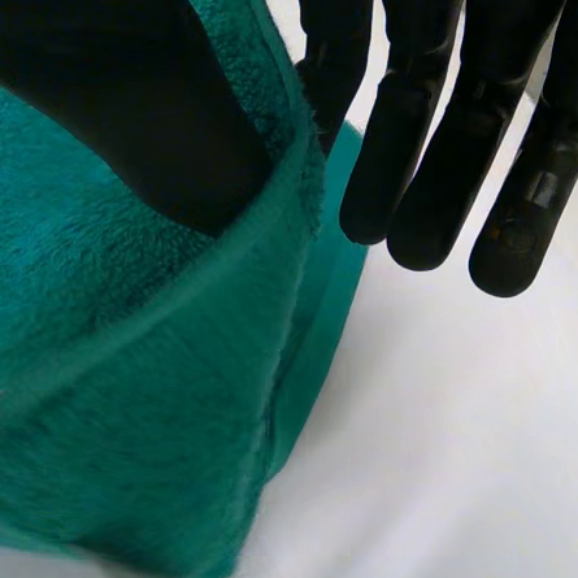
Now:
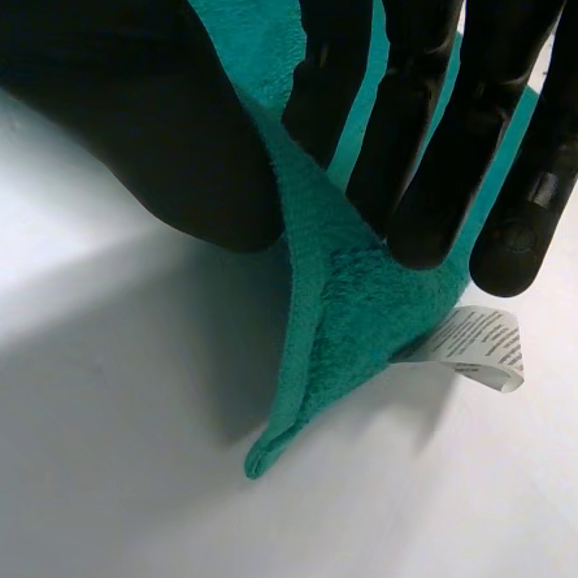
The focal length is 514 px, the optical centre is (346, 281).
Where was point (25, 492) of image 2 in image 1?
out of view
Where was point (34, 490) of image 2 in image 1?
out of view
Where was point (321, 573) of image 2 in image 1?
out of view
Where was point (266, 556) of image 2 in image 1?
out of view
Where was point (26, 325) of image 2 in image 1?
out of view
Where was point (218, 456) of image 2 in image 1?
out of view
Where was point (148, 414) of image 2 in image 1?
out of view
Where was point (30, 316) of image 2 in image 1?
out of view
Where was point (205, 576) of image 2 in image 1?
out of view
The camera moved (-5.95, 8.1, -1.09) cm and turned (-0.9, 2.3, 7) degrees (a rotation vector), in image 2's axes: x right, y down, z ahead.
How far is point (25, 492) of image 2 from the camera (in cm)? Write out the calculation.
In image 1: out of view, so can't triangulate
Estimated depth ≈ 11.9 cm
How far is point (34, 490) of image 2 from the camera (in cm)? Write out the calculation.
In image 1: out of view, so can't triangulate
Estimated depth ≈ 12.1 cm
